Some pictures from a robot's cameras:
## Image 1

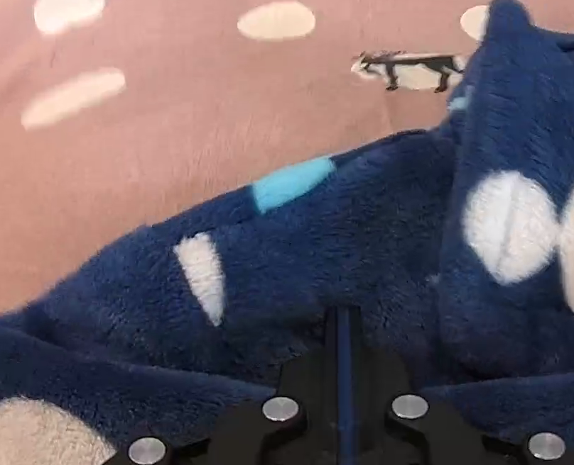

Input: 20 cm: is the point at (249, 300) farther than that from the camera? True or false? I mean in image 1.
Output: False.
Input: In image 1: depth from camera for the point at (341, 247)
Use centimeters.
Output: From the lens, the point at (341, 247) is about 10.3 cm away.
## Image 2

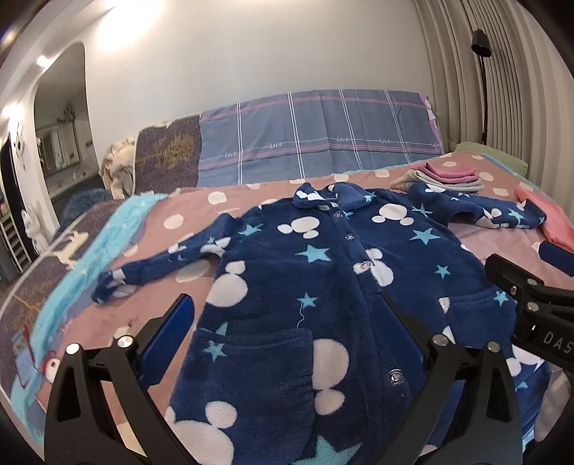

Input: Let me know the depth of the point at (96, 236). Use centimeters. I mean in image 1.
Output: The estimated depth of the point at (96, 236) from the camera is 14.6 cm.
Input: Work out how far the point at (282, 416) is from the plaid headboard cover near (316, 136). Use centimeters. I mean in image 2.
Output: A string stretched from the point at (282, 416) to the plaid headboard cover near (316, 136) would measure 116.9 cm.
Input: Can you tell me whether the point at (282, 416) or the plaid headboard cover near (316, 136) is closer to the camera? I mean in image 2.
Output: Between the point at (282, 416) and the plaid headboard cover near (316, 136), the one more in the foreground is the point at (282, 416).
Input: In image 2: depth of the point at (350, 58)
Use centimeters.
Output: Judging by eye, the point at (350, 58) is 107.9 cm from the camera.
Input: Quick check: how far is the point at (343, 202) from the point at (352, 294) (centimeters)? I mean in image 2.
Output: As the crow flies, the point at (343, 202) to the point at (352, 294) is 28.0 cm.
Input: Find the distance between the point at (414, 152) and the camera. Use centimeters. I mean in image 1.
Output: The distance from the camera to the point at (414, 152) is 11.1 cm.
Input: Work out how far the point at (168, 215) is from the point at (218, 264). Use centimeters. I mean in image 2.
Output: The distance from the point at (168, 215) to the point at (218, 264) is 46.7 cm.
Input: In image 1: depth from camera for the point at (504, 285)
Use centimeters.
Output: The depth of the point at (504, 285) is 8.7 cm.
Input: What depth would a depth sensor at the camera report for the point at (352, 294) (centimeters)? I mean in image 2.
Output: The depth of the point at (352, 294) is 24.1 cm.
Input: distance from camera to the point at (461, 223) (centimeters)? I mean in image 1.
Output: Measured from the camera, the point at (461, 223) is 9.3 cm away.
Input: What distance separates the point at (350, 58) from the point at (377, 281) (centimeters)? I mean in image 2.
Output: The Euclidean distance from the point at (350, 58) to the point at (377, 281) measures 150.6 cm.
